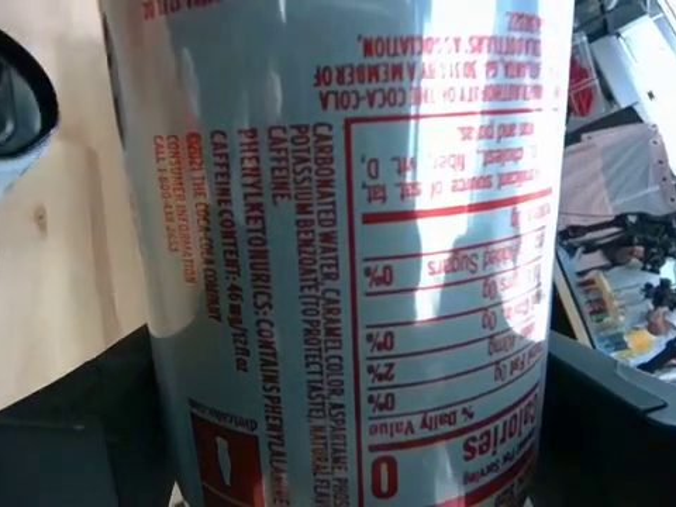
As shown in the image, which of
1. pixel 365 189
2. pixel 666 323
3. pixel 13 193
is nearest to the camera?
pixel 365 189

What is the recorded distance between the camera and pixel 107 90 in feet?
1.264

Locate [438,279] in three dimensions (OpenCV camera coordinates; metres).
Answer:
(0.013, 0.003, 0.059)

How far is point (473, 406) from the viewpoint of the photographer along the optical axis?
6.4cm

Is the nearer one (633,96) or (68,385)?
(68,385)

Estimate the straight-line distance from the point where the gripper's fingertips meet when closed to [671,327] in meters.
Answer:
3.354

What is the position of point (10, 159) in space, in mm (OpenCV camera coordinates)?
(-107, -31, 141)

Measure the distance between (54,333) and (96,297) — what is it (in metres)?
0.039

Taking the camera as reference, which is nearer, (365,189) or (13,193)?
(365,189)

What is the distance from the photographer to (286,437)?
6.2cm

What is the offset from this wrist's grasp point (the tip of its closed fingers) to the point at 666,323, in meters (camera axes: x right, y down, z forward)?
(1.929, 0.392, 2.688)

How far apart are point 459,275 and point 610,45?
3.632 m

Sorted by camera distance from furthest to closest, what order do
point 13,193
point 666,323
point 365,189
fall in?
point 666,323 → point 13,193 → point 365,189

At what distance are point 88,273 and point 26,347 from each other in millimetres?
66

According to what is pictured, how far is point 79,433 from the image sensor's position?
53 millimetres

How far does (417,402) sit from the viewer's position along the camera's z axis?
0.061 meters

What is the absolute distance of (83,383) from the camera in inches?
2.54

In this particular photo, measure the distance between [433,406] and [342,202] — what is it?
3.0 cm

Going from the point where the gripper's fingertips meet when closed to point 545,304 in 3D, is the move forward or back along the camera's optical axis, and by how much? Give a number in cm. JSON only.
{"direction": "back", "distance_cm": 3.7}

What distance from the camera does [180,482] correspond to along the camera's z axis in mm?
73

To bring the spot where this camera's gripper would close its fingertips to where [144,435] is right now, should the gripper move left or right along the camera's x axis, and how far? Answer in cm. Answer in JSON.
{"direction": "left", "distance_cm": 3.4}

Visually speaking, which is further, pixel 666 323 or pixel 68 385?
pixel 666 323

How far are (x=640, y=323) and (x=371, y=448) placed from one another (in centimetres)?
328.2

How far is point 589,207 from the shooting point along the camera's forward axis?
2843 mm

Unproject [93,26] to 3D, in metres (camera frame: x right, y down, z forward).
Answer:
(-0.224, -0.208, 0.400)

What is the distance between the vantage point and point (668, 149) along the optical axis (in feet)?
9.424

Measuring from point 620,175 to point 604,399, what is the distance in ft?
10.667
